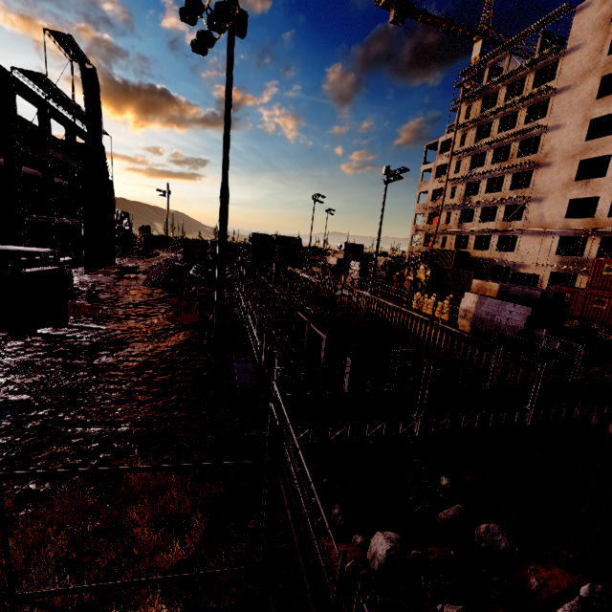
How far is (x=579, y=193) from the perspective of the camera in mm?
32906

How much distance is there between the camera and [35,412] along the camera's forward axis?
6.62 metres

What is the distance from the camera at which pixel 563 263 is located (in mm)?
34156

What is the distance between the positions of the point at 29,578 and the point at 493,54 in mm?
62214

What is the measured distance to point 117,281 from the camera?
21.3 m

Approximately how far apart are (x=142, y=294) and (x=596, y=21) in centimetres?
5153

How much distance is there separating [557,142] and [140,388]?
47.9 metres

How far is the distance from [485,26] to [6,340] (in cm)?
8727

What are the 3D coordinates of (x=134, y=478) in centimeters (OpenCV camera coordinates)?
(-266, 268, 475)

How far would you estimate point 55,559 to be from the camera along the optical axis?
142 inches

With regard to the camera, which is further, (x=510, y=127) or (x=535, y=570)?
(x=510, y=127)

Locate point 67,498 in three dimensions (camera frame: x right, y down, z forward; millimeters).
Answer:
(-3490, 2819, 4477)

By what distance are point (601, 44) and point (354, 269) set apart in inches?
1346

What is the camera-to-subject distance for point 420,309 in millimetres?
22406

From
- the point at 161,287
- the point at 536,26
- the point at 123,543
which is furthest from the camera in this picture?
the point at 536,26

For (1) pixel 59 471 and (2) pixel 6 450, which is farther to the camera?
(2) pixel 6 450

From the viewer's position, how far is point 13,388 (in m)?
7.40

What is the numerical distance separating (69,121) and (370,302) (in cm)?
2837

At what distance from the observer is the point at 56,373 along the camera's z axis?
838cm

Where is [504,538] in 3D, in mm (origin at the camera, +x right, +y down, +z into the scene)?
(7305, 8572, 11266)

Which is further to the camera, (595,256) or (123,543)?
(595,256)

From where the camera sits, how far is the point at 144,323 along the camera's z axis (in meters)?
13.7

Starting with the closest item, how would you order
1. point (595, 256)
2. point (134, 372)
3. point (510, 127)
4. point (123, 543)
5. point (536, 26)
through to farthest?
point (123, 543) → point (134, 372) → point (595, 256) → point (536, 26) → point (510, 127)
